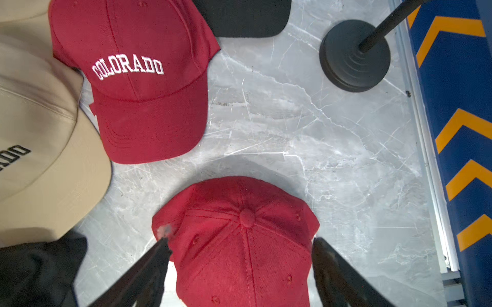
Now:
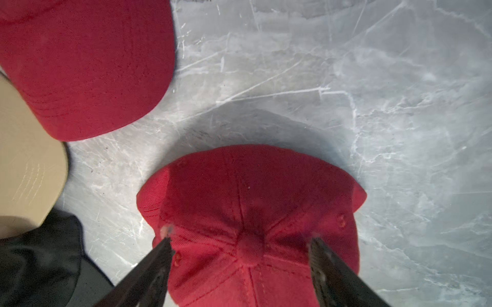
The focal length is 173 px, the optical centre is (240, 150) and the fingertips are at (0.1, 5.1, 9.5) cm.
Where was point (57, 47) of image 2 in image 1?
[149, 115]
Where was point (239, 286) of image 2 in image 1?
[240, 243]
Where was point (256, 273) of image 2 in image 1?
[250, 234]
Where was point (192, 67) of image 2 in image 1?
[213, 134]
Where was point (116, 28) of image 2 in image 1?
[181, 110]
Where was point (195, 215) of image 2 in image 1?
[214, 202]
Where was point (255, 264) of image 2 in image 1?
[250, 225]
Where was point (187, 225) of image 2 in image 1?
[208, 208]
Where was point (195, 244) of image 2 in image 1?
[213, 220]
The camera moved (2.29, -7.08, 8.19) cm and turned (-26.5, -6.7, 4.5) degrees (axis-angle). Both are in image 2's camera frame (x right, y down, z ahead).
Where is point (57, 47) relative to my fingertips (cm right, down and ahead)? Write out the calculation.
Match in image 1: (149, 115)
Lens distortion: small
With the camera's turn undone = (149, 115) rotated by (26.5, 6.7, -4.5) degrees = (151, 30)
Disparity in x = 151 - 57 = 94 px
Pixels from centre = 151 - 240 = -89 px
Depth = (focal length * move right - pixels from centre * move ahead) / disparity = (173 * 2.29 - (-89) * 8.19) / 94 = (396.17 - (-728.91)) / 94 = 1125.08 / 94 = 12.0 cm
Right of the camera ≈ -12.8 cm
Down from the camera ≈ -6.7 cm
Offset = (right, down, depth) - fingertips = (-12.8, -6.7, 12.0) - (0.1, 5.1, 9.5) = (-12.9, -11.8, 2.5) cm
Would closing now pinch that exact spot? no
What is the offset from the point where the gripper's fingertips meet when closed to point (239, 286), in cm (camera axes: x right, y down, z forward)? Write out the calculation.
Match in image 1: (240, 243)
Lens distortion: small
With the camera's turn undone = (240, 243) rotated by (26.5, 6.7, -4.5) degrees = (263, 155)
Disparity in y = 155 - 286 = -131 px
Pixels from centre = 155 - 150 = 5 px
Depth = (focal length * move down - pixels from centre * move ahead) / disparity = (173 * (-7.08) - 5 * 8.19) / (-131) = (-1224.84 - 40.95) / (-131) = -1265.79 / (-131) = 9.7 cm
Right of the camera ≈ 0.0 cm
Down from the camera ≈ 7.2 cm
Offset = (right, down, depth) - fingertips = (0.0, 7.2, 9.7) - (0.1, 5.1, 9.5) = (-0.1, 2.1, 0.2) cm
Would closing now pinch that exact spot? no
